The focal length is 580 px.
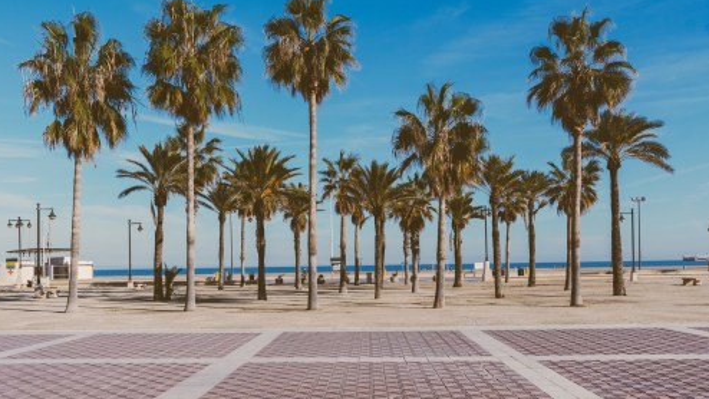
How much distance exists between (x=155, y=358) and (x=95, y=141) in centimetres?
1535

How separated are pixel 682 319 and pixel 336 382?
13.8 m

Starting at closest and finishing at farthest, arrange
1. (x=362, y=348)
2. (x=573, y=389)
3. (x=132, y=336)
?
(x=573, y=389) < (x=362, y=348) < (x=132, y=336)

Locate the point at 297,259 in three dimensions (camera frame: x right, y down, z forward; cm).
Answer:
(-430, 456, 4419)

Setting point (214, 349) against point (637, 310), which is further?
point (637, 310)

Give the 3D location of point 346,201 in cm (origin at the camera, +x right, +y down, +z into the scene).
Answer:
(-57, 18, 4336)

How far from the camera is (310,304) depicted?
2325cm

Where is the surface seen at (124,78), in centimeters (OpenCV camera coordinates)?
(-980, -515, 2527)

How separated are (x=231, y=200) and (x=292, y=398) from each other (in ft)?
114

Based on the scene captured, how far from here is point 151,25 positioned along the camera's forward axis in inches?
947

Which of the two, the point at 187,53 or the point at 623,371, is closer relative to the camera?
the point at 623,371

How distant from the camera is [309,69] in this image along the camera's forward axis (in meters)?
24.8

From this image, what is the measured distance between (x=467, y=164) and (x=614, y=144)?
9.13 m

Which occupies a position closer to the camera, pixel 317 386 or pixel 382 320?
pixel 317 386

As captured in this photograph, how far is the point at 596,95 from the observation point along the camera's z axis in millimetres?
24693

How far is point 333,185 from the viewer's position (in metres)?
47.1

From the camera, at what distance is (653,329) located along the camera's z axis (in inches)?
614

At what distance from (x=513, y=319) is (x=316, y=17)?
47.8 feet

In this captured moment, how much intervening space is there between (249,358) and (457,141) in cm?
1686

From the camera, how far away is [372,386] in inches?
349

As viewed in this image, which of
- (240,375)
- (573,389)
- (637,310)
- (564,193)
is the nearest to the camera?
(573,389)

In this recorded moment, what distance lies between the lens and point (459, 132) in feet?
85.1

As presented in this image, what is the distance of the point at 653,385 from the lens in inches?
337
